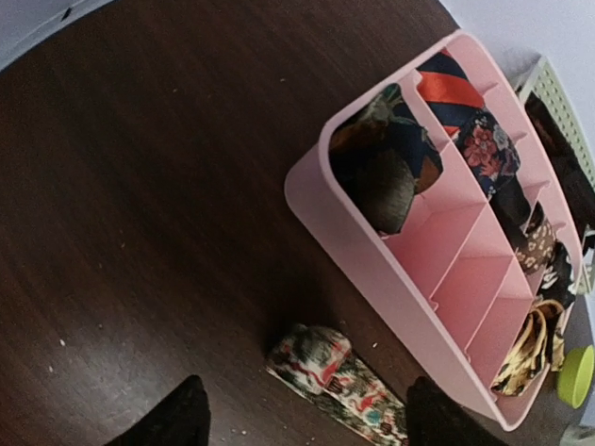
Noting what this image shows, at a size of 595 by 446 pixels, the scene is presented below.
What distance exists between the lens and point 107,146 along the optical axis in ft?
0.609

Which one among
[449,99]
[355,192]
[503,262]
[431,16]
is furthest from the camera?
[431,16]

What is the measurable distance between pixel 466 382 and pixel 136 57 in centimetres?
34.6

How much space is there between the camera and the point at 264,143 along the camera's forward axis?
0.230 meters

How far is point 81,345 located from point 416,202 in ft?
0.936

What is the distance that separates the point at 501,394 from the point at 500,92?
0.295 m

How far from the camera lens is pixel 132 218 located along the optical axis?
18.8 centimetres

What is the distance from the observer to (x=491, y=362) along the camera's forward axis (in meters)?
0.224

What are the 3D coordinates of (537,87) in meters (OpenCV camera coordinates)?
(0.364, -0.210, 0.357)

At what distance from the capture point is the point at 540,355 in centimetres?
21.1

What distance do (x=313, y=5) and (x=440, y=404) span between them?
0.335m

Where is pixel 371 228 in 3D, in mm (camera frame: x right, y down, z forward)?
(37, 3, 156)

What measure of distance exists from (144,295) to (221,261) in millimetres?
56

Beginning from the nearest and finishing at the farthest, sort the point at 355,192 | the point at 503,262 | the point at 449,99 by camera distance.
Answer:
the point at 355,192, the point at 449,99, the point at 503,262

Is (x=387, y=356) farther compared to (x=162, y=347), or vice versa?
(x=387, y=356)

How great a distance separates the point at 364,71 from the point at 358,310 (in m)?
0.220

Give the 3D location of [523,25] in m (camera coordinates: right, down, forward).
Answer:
(0.326, -0.290, 0.318)

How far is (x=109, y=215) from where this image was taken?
18.2 centimetres

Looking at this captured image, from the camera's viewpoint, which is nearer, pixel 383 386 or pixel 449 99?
pixel 449 99

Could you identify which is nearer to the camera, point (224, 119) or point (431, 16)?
point (224, 119)

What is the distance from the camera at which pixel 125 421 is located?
0.542 feet

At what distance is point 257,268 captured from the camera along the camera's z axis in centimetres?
21.6

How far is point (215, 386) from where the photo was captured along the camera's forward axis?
0.193 m
